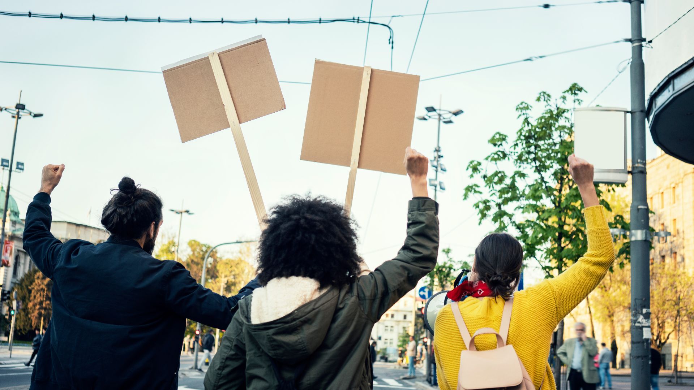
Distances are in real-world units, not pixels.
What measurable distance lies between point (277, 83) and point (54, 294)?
1439mm

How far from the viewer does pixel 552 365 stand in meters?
17.1

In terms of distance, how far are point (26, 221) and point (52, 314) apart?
1.81 ft

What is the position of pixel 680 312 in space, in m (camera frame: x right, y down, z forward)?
(19.21, 6.80, 37.25)

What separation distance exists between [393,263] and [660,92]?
8542mm

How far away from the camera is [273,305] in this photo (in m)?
2.22

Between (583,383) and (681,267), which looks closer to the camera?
(583,383)

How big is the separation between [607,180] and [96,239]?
245 ft

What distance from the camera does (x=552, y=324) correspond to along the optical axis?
255 cm

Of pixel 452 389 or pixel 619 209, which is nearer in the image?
pixel 452 389

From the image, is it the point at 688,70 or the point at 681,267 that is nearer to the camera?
the point at 688,70

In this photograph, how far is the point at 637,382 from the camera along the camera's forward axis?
356 inches

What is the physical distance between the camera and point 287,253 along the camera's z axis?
92.6 inches

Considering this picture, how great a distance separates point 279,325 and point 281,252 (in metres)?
0.30

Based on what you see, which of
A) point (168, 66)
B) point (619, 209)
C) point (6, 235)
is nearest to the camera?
point (168, 66)

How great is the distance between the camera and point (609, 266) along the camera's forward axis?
2.67 metres

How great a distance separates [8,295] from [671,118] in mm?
33542

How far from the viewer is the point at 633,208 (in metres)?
9.73

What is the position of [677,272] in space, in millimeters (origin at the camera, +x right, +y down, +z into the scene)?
(19651, 4609, 38438)

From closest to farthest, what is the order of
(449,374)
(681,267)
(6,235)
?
(449,374) < (681,267) < (6,235)

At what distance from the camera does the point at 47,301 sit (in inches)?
2274

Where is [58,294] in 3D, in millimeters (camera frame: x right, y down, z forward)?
(-1252, 434, 2805)

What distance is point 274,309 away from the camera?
2.21 m
